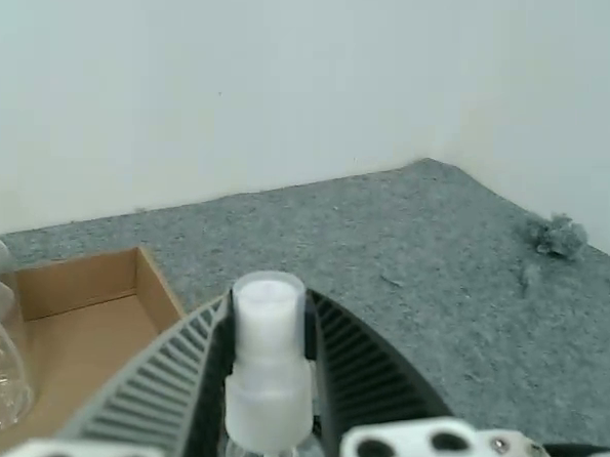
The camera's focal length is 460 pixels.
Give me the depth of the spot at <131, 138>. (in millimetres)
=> 497
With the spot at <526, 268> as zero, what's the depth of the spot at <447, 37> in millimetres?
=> 127
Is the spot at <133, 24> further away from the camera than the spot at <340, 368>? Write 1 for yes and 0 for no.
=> 1
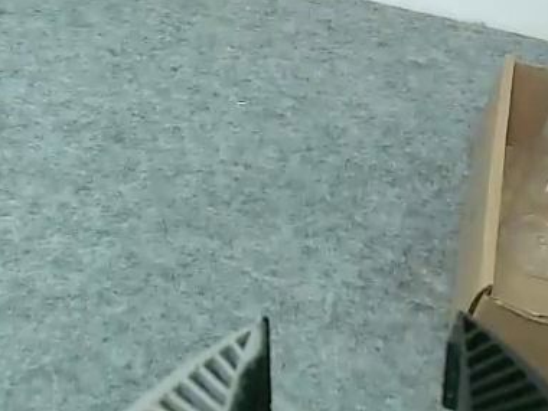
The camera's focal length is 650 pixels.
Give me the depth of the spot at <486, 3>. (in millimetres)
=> 455
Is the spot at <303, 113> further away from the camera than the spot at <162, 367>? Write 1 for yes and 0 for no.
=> 1
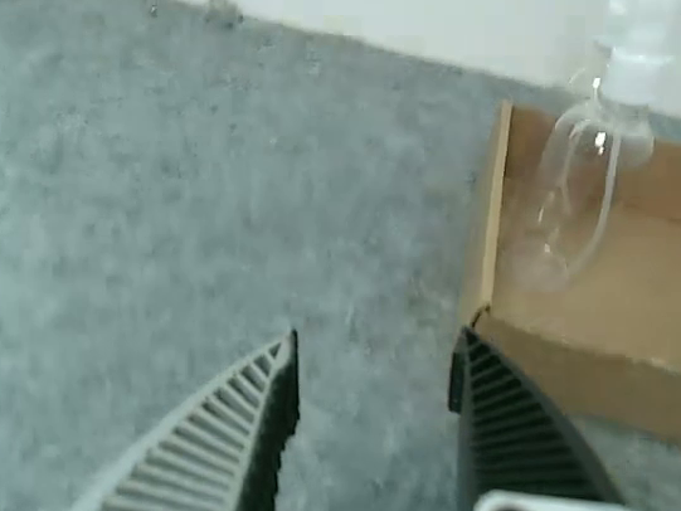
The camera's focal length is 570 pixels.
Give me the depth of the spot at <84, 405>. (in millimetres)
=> 232
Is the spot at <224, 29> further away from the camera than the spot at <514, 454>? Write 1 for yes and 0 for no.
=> 1
